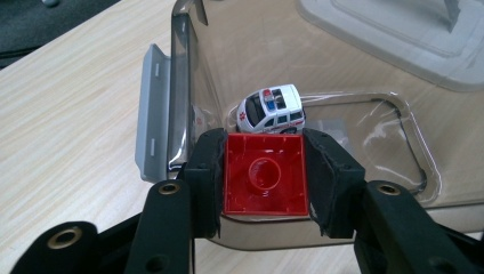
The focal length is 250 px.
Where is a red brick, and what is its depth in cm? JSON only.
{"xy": [265, 174], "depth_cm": 10.2}
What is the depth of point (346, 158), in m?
0.082
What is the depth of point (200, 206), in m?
0.078
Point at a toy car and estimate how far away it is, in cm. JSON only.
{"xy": [272, 111], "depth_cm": 21.6}
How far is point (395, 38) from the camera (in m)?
0.293
